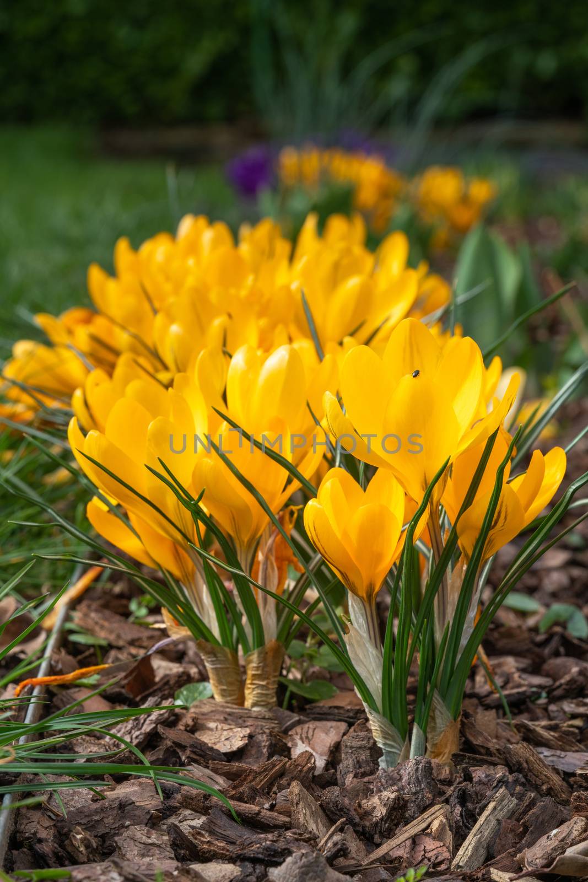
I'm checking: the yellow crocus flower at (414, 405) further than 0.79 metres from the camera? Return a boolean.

False

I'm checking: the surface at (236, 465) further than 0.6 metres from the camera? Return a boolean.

False

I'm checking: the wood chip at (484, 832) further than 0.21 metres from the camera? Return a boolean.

True

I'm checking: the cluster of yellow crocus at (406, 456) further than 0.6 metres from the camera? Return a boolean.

False

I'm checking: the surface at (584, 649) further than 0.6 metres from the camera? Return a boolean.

False

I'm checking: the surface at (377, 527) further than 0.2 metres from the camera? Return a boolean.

True

